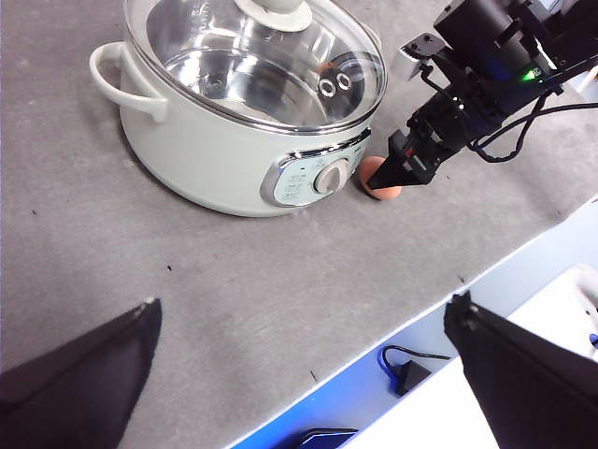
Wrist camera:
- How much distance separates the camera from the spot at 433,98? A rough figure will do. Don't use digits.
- Sixteen inches
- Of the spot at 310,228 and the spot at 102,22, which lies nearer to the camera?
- The spot at 310,228
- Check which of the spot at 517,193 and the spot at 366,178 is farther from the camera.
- The spot at 517,193
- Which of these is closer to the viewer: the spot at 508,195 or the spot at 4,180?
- The spot at 4,180
